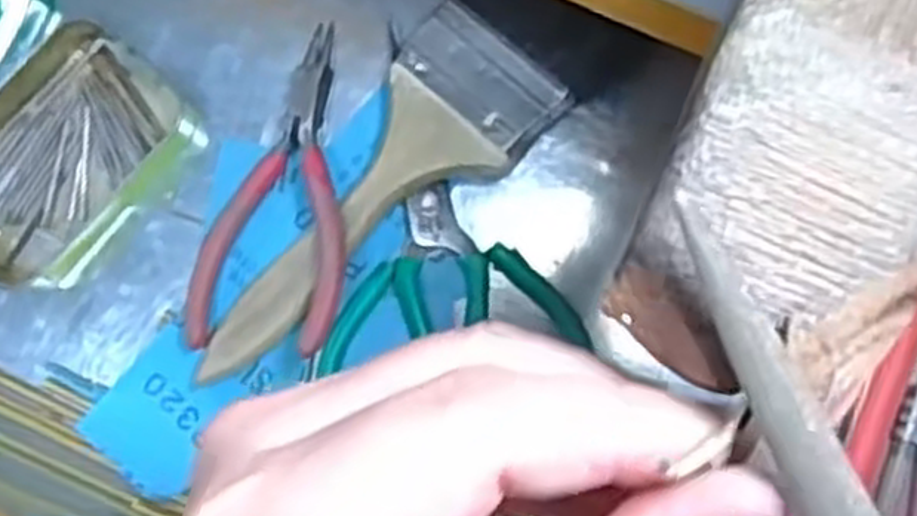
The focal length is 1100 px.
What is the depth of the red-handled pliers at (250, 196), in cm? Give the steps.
Edges: (311, 38), (208, 344)
Real size across the line of sight ≈ 11.9 cm
Apparent size = √((311 − 208)² + (344 − 38)²) = 323 px
Depth = focal length × real size ÷ apparent size = 1100 × 11.9 ÷ 323 = 40.5 cm
